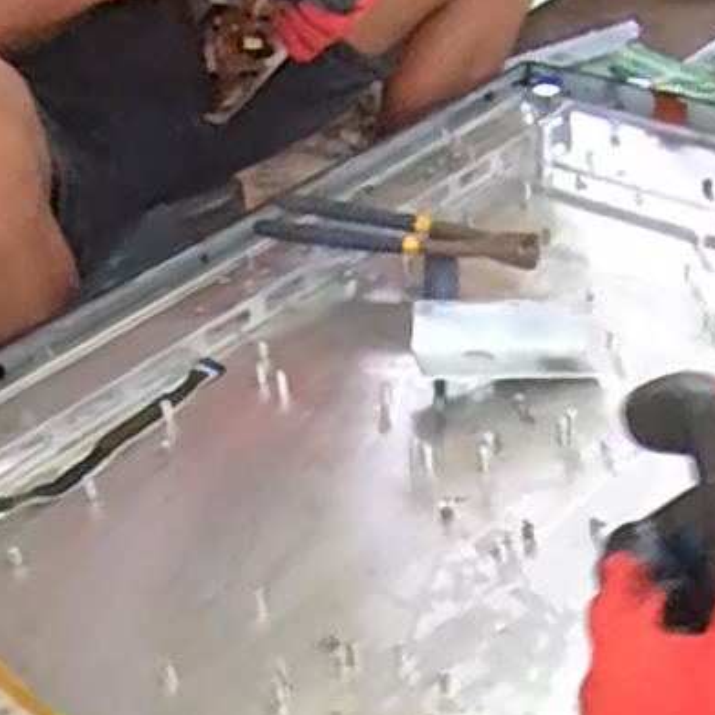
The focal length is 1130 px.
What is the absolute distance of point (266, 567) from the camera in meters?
0.647

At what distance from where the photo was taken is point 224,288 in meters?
0.885

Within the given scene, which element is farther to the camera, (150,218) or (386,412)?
(150,218)

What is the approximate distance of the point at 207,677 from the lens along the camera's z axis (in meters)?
0.583

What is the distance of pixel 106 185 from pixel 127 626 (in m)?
0.620

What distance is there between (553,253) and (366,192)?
196mm

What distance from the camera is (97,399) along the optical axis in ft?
2.478

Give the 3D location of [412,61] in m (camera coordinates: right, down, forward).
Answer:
(0.058, -0.315, 1.202)

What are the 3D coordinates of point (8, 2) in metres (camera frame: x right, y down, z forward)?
(-0.288, -0.293, 0.939)

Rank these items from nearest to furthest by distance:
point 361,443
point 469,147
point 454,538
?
point 454,538, point 361,443, point 469,147

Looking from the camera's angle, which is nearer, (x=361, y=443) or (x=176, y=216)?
(x=361, y=443)

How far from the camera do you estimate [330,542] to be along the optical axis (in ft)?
2.160

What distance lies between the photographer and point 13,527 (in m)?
0.682

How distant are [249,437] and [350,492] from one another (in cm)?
9.1

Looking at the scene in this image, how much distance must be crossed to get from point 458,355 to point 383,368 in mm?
59

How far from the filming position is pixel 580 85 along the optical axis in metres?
1.152

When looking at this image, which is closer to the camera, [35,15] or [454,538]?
[454,538]

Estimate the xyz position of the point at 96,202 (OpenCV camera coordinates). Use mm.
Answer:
(-260, -155, 1132)

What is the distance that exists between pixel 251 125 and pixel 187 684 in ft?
2.302

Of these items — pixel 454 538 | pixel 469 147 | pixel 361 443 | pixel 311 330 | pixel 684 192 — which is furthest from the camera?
pixel 469 147

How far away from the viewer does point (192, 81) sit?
113.8 cm

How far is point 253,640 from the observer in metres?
0.599

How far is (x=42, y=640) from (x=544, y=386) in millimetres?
354
